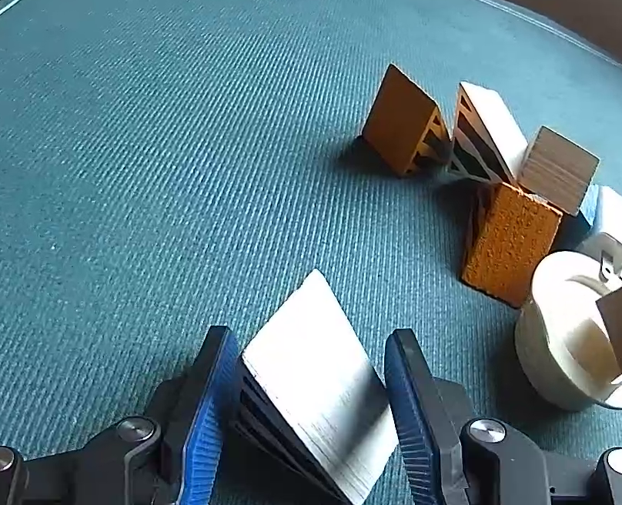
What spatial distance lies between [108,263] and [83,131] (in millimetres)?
67

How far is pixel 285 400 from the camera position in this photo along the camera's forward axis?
0.310 feet

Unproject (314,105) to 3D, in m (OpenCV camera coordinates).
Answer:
(0.002, -0.070, 0.219)

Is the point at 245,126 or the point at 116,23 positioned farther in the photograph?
the point at 116,23

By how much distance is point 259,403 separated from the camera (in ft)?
0.32

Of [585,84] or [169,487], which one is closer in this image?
[169,487]

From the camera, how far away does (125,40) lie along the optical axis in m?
0.22

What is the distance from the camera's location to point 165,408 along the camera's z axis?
0.09 metres

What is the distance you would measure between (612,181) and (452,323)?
192mm

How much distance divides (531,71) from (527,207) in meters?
0.23

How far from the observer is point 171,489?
0.228ft

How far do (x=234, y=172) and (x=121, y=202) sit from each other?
45 mm

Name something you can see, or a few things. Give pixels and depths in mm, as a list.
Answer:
- white wedge block (316, 388): 101 mm
- dish (546, 334): 138 mm
- green table cloth (77, 195): 151 mm

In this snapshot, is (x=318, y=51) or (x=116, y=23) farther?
(x=318, y=51)

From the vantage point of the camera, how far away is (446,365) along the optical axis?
149mm

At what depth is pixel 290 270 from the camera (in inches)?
6.18

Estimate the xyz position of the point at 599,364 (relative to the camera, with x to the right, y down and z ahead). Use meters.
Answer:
(0.096, 0.039, 0.134)

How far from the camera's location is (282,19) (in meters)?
0.27
